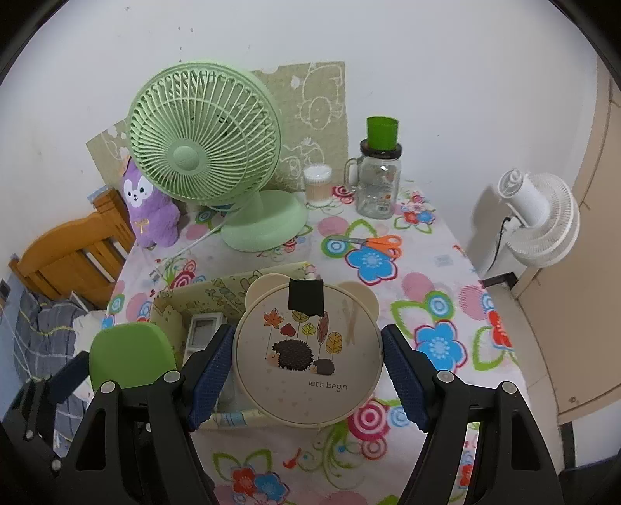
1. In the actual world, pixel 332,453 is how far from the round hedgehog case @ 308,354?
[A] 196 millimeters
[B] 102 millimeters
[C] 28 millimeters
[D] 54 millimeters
A
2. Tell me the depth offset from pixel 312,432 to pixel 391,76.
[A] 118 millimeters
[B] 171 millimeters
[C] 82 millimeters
A
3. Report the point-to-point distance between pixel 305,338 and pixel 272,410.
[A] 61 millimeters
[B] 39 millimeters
B
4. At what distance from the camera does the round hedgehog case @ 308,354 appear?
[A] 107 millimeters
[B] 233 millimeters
A
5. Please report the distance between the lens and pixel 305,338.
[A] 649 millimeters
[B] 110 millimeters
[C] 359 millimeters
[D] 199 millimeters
B
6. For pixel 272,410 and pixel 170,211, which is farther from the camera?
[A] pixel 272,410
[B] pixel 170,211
B
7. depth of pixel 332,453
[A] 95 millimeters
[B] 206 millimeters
B
